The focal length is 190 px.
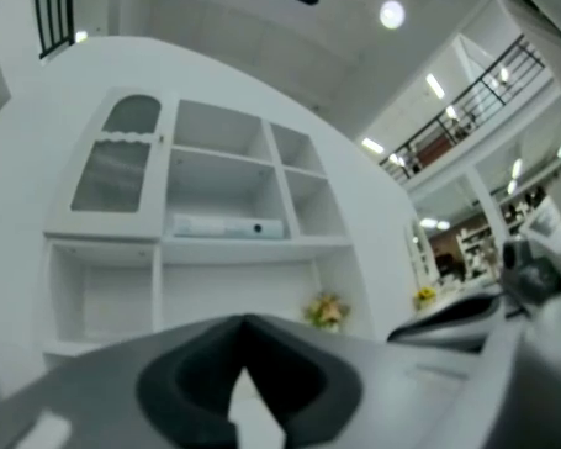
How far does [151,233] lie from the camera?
36.0 cm

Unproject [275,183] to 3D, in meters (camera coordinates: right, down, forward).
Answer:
(-0.016, -0.157, 0.703)

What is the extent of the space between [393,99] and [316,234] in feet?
16.992

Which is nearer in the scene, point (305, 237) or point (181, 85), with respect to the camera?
point (305, 237)

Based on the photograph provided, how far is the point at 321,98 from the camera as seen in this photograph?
522.6 cm

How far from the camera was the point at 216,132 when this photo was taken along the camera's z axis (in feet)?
2.719

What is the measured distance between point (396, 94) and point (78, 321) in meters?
6.092

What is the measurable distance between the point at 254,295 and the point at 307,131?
1529 millimetres

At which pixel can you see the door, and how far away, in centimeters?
(118, 160), 38.7 centimeters

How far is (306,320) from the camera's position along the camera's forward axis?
29.79 inches

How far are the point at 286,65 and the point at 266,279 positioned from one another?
5.575 m

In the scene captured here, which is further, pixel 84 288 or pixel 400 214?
pixel 400 214

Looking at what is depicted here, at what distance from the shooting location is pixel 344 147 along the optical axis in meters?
1.939

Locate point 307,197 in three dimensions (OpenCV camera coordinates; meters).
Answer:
(0.143, -0.138, 0.980)

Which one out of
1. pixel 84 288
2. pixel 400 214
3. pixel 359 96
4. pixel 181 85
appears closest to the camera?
pixel 84 288

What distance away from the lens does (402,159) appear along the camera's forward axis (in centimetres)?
435.0

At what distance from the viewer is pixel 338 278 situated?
80.9 cm

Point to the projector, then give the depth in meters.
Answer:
(225, 228), 0.478 meters

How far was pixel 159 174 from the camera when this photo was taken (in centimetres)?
43.1
